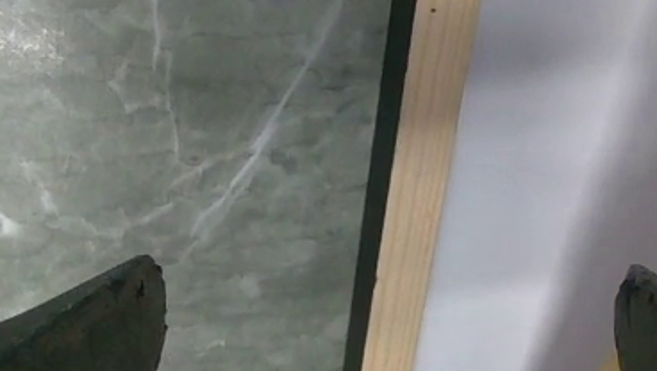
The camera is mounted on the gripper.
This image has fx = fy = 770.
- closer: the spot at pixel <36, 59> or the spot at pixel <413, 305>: The spot at pixel <36, 59>
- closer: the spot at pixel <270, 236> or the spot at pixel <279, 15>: The spot at pixel <279, 15>
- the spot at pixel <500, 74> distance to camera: 20 centimeters
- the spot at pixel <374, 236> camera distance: 21 centimeters
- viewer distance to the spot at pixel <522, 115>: 21 centimeters
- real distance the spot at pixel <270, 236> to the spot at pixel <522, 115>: 8 centimeters
